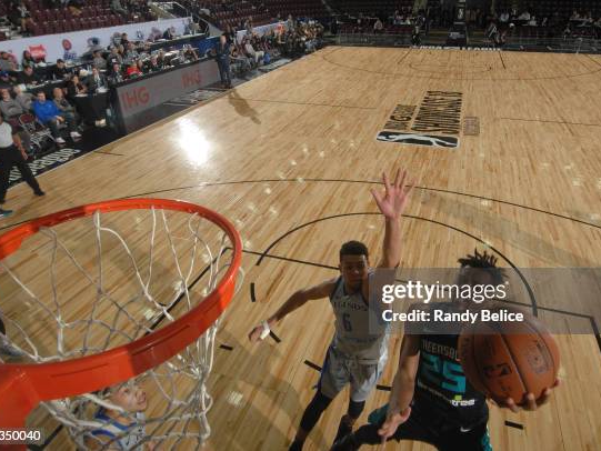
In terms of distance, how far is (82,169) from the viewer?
25.9ft

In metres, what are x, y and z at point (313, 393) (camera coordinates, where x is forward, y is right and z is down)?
(3.44, 0.11, 1.41)

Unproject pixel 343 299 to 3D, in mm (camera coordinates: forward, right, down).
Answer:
(2511, 266, 453)

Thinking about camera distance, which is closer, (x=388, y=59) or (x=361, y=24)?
(x=388, y=59)

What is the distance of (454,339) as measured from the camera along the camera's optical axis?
2.11 metres

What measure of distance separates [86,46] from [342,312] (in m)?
15.4

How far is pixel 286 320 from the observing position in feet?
13.9

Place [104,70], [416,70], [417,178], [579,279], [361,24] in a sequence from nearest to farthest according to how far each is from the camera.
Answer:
[579,279]
[417,178]
[104,70]
[416,70]
[361,24]

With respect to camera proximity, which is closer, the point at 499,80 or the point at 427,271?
the point at 427,271

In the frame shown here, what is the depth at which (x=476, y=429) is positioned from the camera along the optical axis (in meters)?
2.23

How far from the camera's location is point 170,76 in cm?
1174

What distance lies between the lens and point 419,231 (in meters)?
5.60

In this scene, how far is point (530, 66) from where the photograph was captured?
52.5 ft

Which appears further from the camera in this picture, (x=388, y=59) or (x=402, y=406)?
(x=388, y=59)

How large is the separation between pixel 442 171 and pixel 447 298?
359 cm

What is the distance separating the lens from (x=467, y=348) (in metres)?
2.02

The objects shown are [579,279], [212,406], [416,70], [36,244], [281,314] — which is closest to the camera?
[281,314]

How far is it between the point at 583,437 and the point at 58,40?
1601cm

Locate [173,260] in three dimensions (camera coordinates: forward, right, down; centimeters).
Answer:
(523, -160, 44)

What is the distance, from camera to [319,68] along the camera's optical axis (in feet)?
53.5

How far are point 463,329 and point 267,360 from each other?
7.11ft

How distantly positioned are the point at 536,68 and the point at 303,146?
1206cm

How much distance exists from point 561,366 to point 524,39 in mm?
23118
